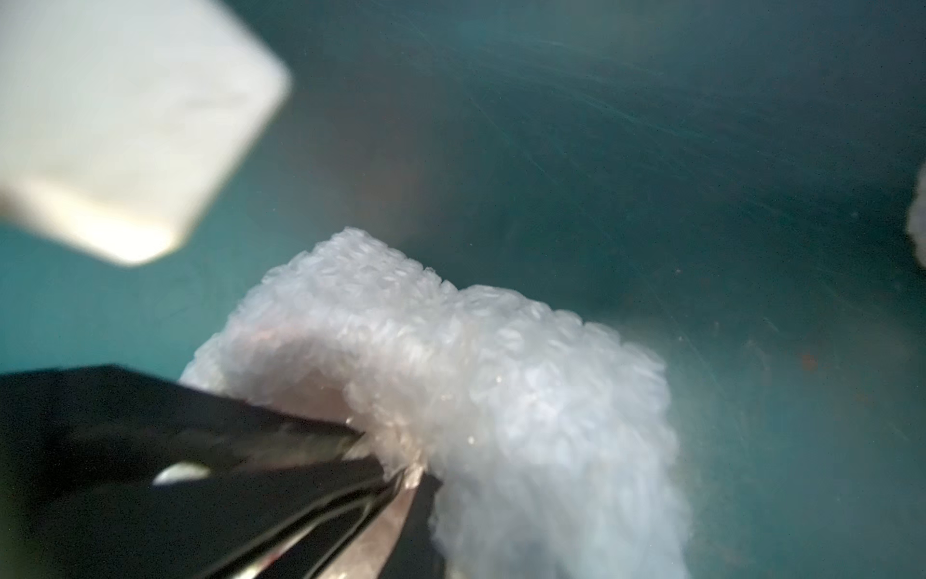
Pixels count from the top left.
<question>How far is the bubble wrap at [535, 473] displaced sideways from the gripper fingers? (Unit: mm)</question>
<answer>right 16 millimeters</answer>
